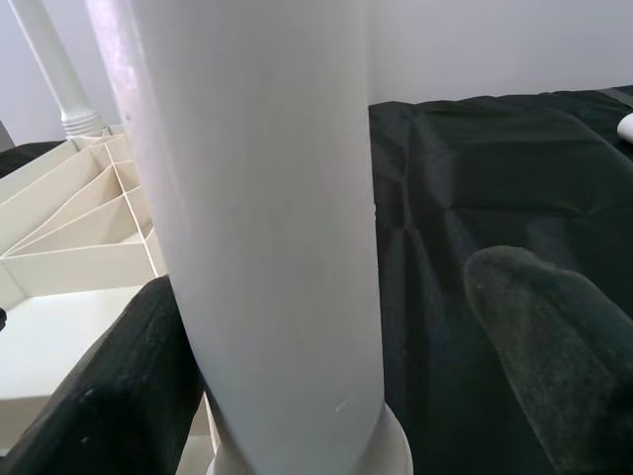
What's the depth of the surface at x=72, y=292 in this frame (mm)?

313 millimetres.

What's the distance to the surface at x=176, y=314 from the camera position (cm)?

Depth: 6.6 centimetres.

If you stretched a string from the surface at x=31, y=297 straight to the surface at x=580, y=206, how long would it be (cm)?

Roughly 47.8 centimetres in a straight line.

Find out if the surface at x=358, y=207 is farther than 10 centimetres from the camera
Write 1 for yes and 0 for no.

0

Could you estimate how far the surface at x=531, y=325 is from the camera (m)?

0.072 metres or so.

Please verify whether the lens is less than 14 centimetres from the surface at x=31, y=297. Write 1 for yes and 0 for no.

0

